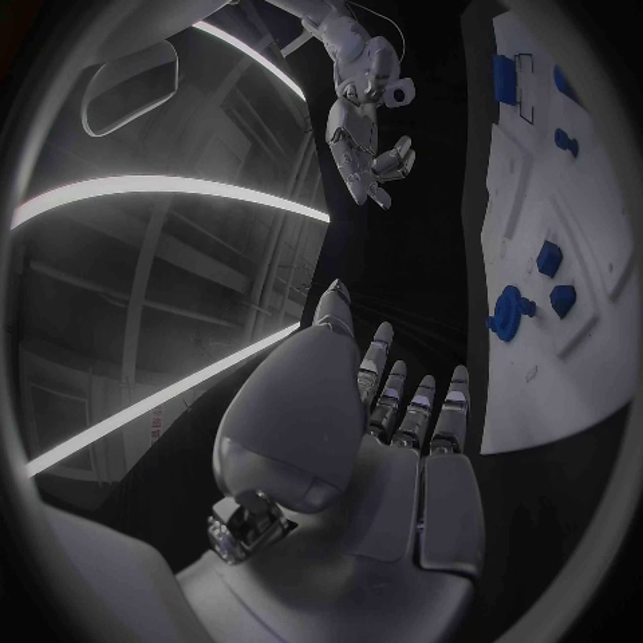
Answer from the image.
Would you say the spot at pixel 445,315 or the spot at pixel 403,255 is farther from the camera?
Ranking the spot at pixel 445,315 and the spot at pixel 403,255 by depth, the farther comes out as the spot at pixel 403,255.

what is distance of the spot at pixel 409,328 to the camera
The distance from the camera to the spot at pixel 409,328 is 109.6 centimeters.

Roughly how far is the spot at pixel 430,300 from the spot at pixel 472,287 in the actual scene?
Going straight from the spot at pixel 430,300 to the spot at pixel 472,287 covers 78.8 centimeters.

